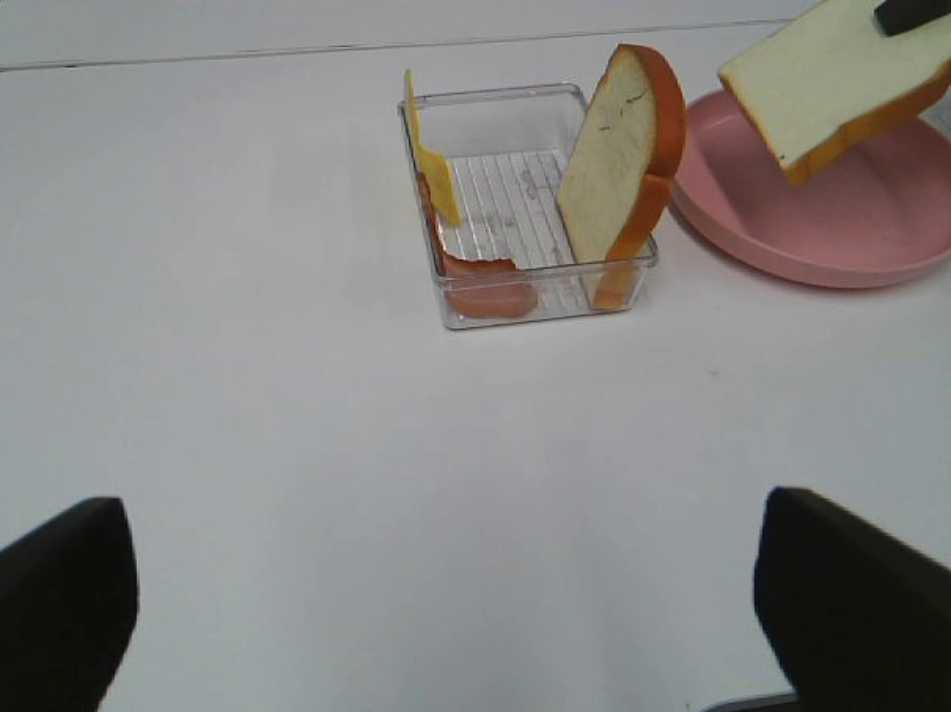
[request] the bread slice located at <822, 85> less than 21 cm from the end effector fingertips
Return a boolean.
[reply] false
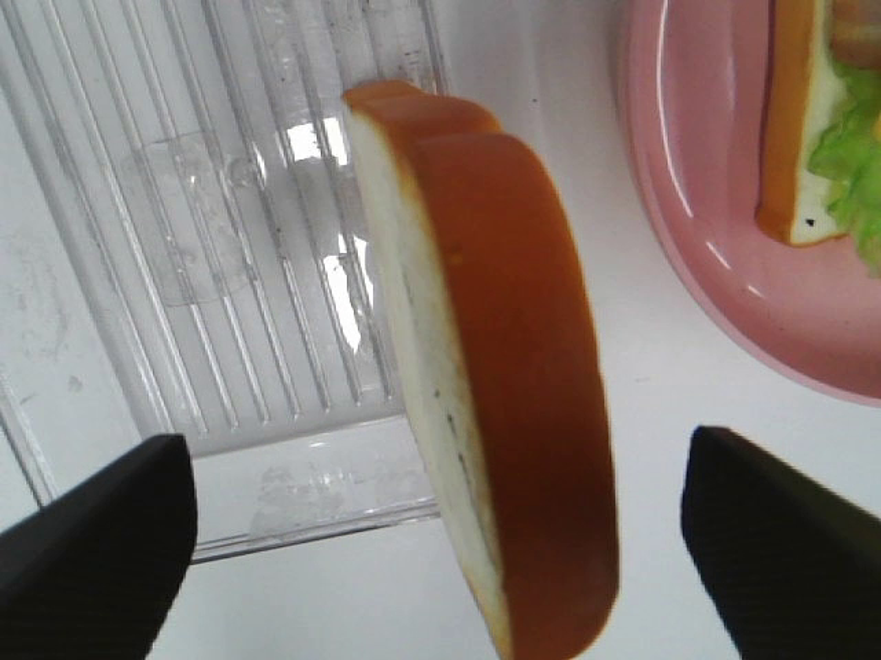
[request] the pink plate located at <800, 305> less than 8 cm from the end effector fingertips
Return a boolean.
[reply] false
